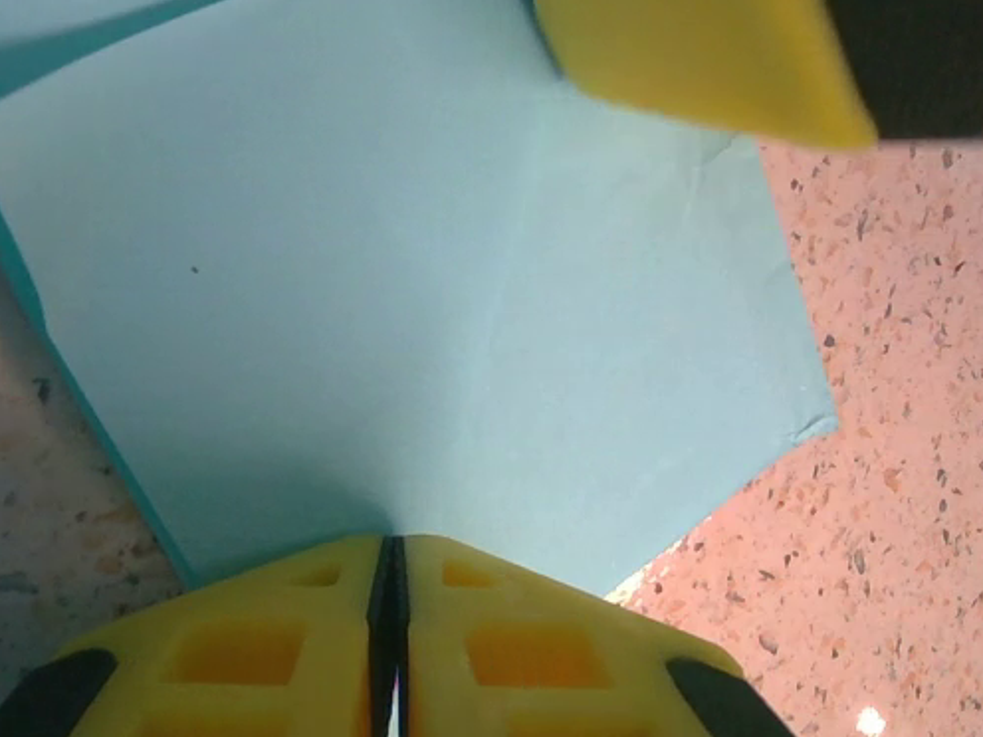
**Relative move from jaws to the paper near (371, 280)?**
left by 0.2cm, up by 3.3cm, forward by 1.2cm

